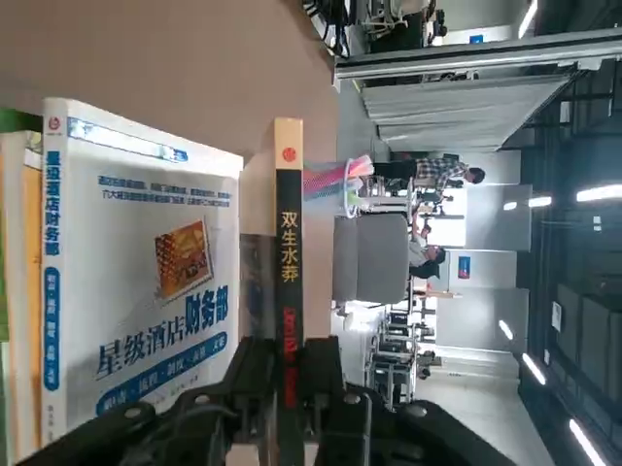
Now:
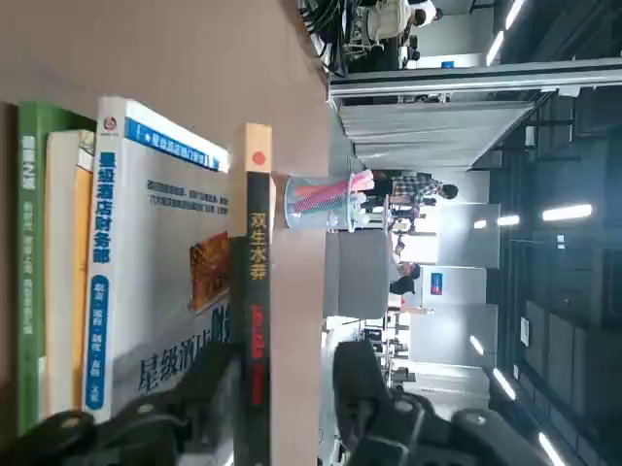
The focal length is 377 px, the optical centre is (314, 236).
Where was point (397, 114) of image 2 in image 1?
[421, 93]
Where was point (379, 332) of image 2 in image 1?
[405, 316]
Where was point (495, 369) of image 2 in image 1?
[524, 354]
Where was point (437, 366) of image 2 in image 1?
[465, 350]
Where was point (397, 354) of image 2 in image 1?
[423, 338]
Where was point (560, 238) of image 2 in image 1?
[596, 219]
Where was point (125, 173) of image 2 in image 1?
[72, 170]
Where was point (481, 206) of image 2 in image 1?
[512, 187]
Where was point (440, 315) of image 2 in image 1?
[468, 299]
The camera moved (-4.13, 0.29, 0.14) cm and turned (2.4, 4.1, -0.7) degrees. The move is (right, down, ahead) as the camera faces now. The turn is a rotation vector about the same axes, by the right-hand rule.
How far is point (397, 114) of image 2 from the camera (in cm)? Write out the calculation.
Match in image 1: (421, 93)
Lens distortion: small
Corrected for the turn = (421, 93) rotated by (-2.4, -4.1, 0.7) degrees = (393, 114)
Shift in x = 393 - 397 = -4 px, too small to triangulate
Depth by eye ≈ 490.1 cm
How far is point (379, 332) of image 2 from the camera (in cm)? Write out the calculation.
Match in image 1: (405, 316)
Lens distortion: small
Corrected for the turn = (405, 316) rotated by (-2.4, -4.1, 0.7) degrees = (377, 332)
Shift in x = 377 - 379 = -2 px, too small to triangulate
Depth by eye ≈ 652.3 cm
